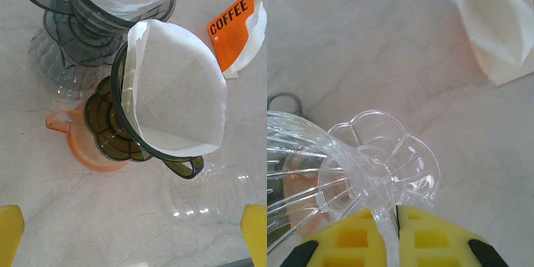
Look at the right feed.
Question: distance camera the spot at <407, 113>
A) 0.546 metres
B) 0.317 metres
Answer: B

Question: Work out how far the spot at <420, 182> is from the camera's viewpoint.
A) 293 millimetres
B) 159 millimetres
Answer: A

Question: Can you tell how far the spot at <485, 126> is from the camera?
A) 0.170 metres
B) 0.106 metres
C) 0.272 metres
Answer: C

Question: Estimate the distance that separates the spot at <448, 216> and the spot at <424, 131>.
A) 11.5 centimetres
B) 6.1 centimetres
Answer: A

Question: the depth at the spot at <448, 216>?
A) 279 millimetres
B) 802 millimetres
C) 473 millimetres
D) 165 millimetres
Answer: A

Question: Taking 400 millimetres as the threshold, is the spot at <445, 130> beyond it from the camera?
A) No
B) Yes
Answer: A

